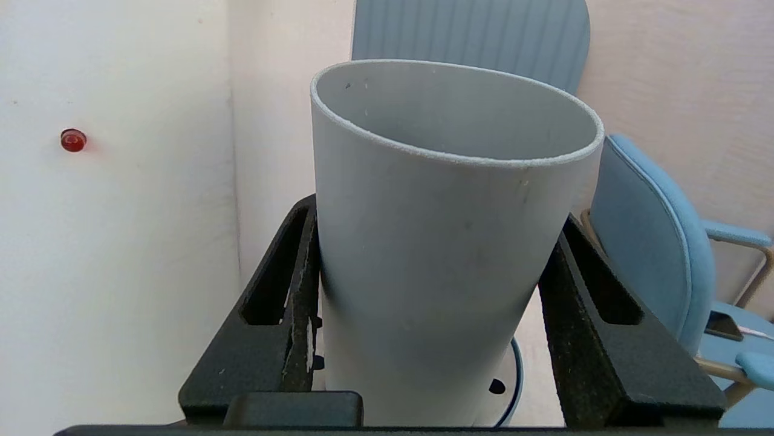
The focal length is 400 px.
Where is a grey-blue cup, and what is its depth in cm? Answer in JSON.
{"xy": [418, 315], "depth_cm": 9.2}
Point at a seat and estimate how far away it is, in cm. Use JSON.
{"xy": [649, 231], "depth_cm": 58.2}
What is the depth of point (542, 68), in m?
0.972
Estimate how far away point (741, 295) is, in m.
1.004
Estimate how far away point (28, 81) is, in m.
0.104
